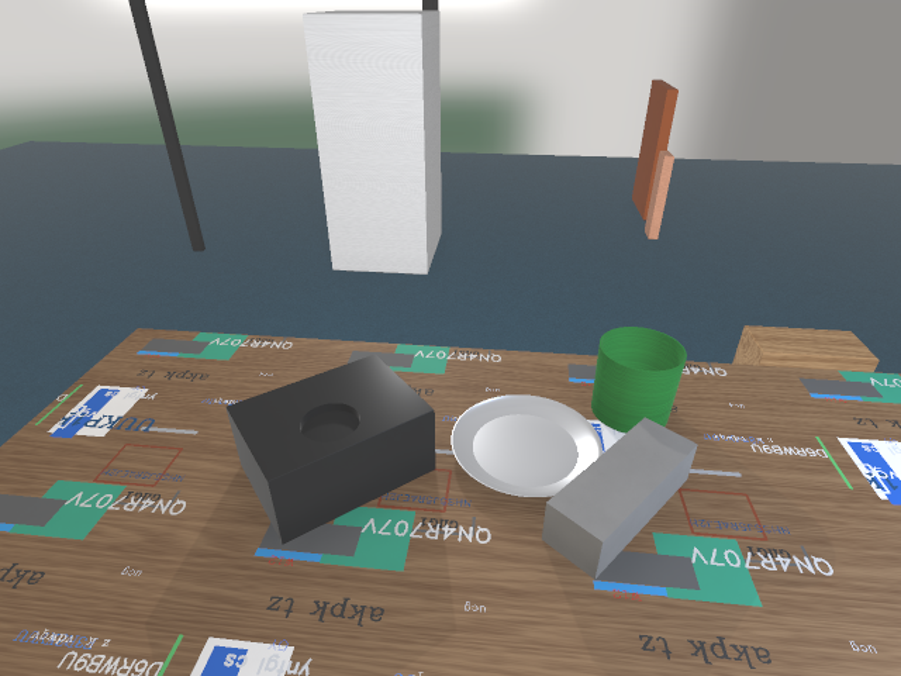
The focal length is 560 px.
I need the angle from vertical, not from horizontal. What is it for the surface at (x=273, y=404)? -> 90°
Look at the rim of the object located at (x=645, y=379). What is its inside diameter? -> 7.9 cm
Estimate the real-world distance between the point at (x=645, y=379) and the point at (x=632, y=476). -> 10.7 cm
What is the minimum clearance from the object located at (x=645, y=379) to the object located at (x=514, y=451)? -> 2.2 cm
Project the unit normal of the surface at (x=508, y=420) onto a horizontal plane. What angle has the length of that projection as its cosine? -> 88°
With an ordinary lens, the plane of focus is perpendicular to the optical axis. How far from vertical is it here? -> 32°
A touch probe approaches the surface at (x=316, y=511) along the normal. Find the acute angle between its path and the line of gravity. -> 90°
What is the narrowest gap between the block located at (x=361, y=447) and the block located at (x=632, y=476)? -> 11.7 cm
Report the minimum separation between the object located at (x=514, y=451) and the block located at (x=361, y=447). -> 1.8 cm
